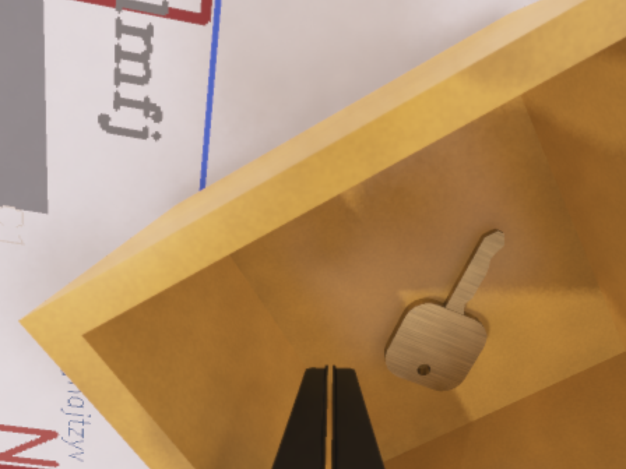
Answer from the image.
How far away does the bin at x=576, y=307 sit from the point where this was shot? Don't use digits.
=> Twelve centimetres
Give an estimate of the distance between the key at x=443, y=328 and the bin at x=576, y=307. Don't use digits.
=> Four centimetres
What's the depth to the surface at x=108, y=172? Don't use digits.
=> Twelve centimetres
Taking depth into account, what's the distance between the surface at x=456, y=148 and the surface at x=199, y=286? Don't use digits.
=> Seven centimetres
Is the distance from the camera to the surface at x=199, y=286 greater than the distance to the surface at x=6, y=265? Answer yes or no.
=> No
